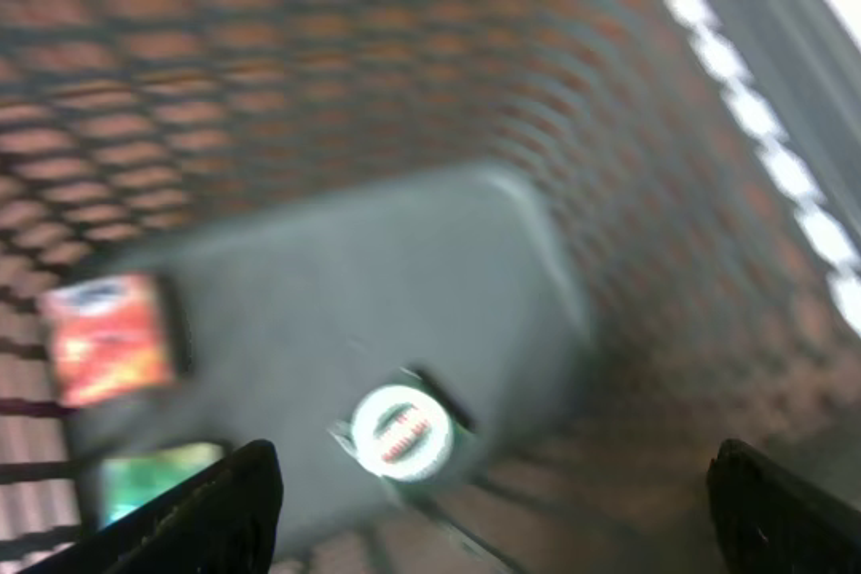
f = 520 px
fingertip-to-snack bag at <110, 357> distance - 30.3 cm.
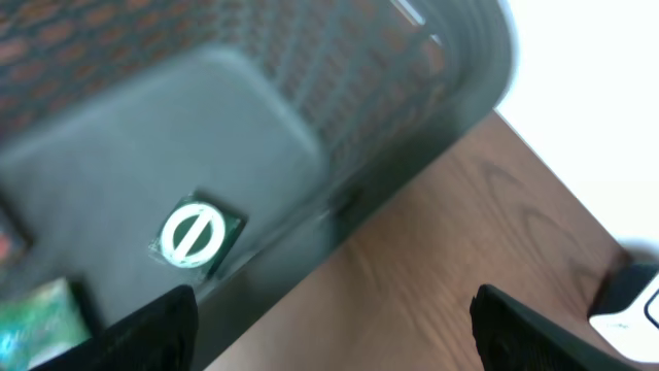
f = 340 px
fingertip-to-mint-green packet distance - 29.3 cm.
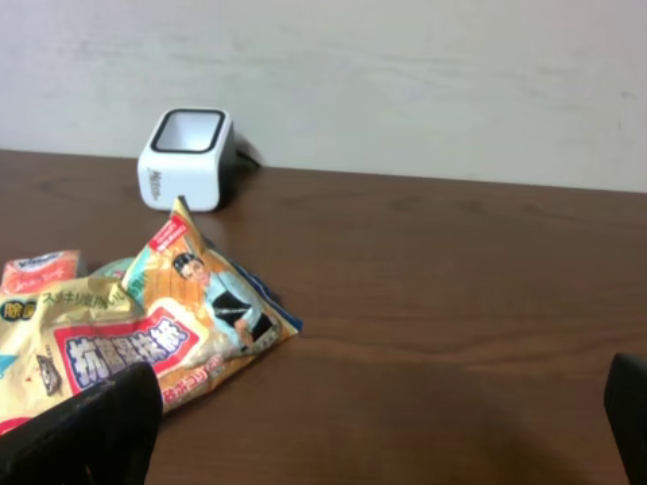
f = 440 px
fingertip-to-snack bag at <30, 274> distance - 36.3 cm.
